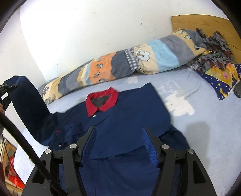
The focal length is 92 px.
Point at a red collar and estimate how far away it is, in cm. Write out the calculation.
Pixel: (102, 101)
Endpoints: (85, 107), (118, 94)
Apparent size = √((118 - 85)² + (107 - 94)²) = 35 px
Actual size ≈ 16.8 cm
Depth = focal length · actual size / apparent size = 92 · 16.8 / 35 = 44.2 cm
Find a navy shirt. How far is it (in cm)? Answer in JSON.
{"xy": [129, 118], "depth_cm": 29.8}
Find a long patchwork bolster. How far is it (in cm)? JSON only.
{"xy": [135, 60], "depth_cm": 48.4}
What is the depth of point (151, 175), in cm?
14.9
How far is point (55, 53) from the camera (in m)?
0.872
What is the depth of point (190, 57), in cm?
37.2
